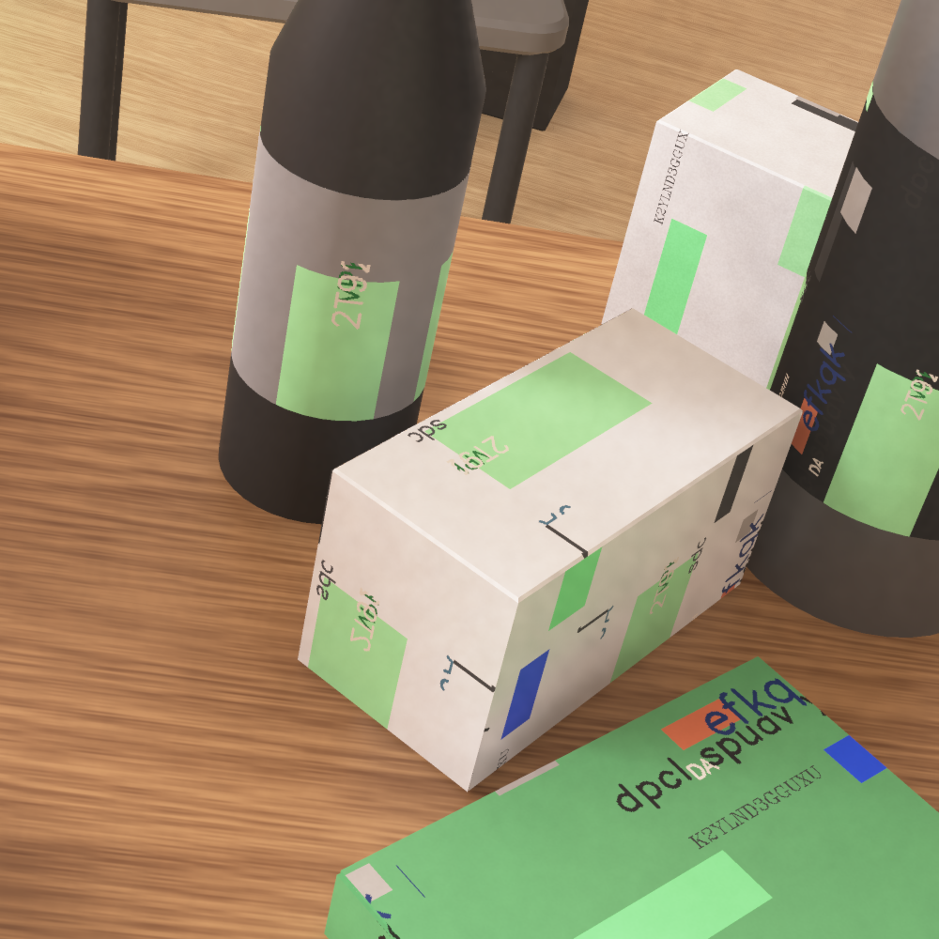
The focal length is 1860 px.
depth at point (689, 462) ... 51.1 cm.
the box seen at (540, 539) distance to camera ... 47.2 cm.
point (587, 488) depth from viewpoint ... 49.3 cm.
